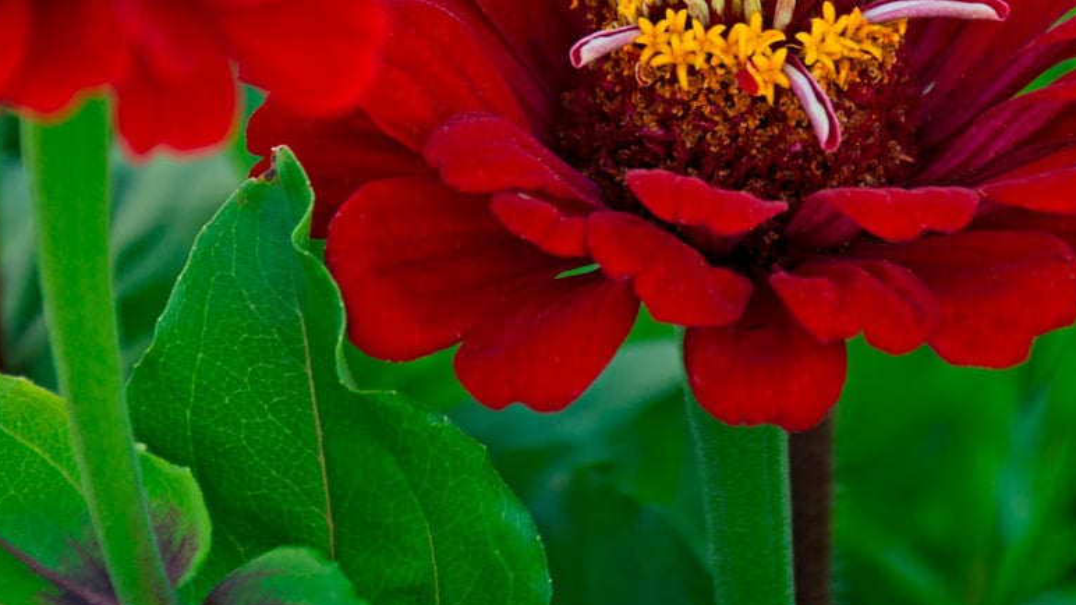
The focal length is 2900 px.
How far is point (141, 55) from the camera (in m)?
0.16
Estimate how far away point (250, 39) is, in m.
0.16
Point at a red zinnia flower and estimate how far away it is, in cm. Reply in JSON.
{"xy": [775, 84], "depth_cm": 21.5}
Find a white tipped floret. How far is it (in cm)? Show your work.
Position in the image: (935, 6)
Edge pixels: (862, 10), (1004, 3)
Size in pixels = √((1004 - 862)² + (10 - 3)²) = 142 px
Actual size ≈ 1.0 cm
Distance = focal length × actual size / size in pixels = 2900 × 1.0 / 142 = 20.4 cm
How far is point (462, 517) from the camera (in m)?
0.21
